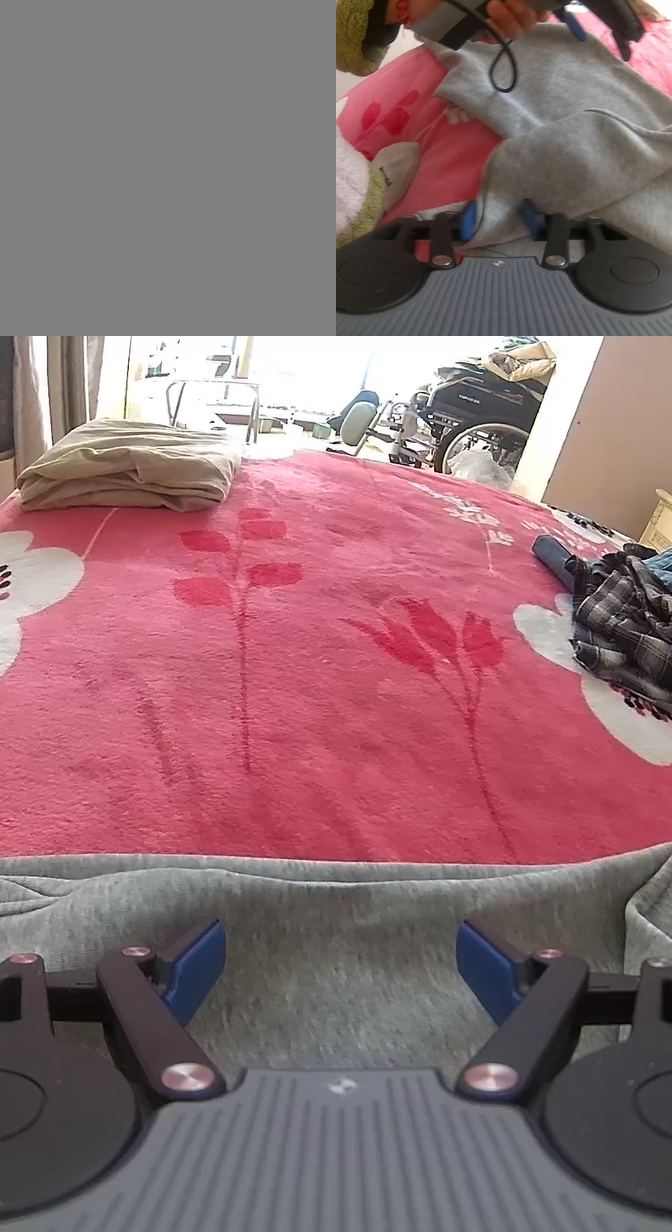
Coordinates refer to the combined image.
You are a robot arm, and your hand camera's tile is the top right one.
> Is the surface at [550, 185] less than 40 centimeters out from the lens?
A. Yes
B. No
A
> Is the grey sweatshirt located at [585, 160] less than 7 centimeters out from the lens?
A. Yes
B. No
B
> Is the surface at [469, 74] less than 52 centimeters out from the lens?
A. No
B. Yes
B
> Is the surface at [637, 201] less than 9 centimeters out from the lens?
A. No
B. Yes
A
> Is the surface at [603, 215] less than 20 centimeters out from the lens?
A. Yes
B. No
A
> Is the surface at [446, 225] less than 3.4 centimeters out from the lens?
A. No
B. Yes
A
